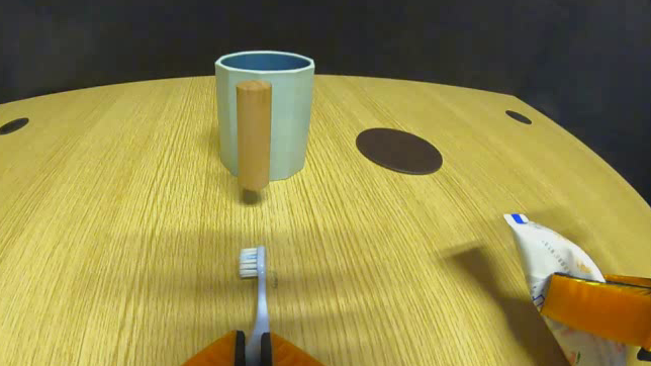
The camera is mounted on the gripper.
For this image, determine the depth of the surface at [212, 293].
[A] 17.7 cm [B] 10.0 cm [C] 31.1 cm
A
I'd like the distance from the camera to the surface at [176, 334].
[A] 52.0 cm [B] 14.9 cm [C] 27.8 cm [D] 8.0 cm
B
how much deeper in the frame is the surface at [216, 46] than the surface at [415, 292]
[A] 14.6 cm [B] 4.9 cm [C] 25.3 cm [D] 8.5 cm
C
